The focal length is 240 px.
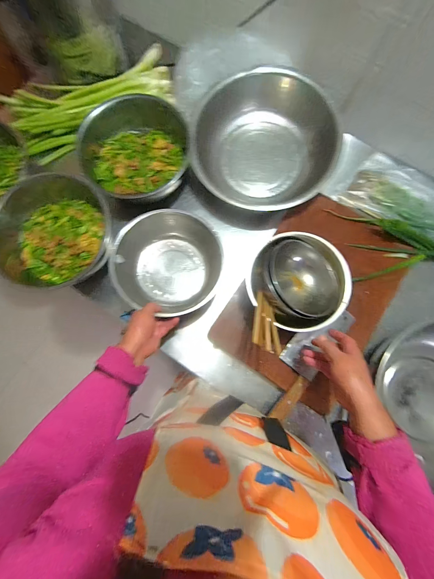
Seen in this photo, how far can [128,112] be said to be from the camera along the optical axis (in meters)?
0.726

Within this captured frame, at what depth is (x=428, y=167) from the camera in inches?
24.87

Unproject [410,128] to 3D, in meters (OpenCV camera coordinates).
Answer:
(0.488, -0.406, 0.600)

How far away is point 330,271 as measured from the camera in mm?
513

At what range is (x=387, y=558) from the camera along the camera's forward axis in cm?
21.4

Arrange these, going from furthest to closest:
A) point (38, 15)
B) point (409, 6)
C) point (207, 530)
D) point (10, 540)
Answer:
point (38, 15) > point (10, 540) > point (409, 6) > point (207, 530)

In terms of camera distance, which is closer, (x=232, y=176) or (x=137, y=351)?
(x=137, y=351)

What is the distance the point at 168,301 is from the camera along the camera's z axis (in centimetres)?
59.8

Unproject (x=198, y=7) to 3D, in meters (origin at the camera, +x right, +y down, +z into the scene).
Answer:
(-0.051, -0.774, 0.655)

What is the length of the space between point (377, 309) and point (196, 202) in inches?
21.32

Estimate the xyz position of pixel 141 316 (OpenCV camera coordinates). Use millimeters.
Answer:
(-148, 53, 467)

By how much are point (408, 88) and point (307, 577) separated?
840 mm

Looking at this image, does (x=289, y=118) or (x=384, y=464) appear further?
(x=289, y=118)

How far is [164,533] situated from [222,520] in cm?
4.7

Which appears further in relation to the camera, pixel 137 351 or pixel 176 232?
pixel 176 232

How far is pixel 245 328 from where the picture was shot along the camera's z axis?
1.901 feet

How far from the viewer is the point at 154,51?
64.9cm

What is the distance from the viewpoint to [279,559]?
6.71 inches

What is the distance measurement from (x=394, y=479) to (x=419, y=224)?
536 mm

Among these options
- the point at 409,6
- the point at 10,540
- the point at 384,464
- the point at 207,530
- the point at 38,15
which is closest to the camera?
the point at 207,530

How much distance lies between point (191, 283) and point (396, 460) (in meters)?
0.488

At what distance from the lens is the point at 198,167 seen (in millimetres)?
585

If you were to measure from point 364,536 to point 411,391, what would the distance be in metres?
0.462
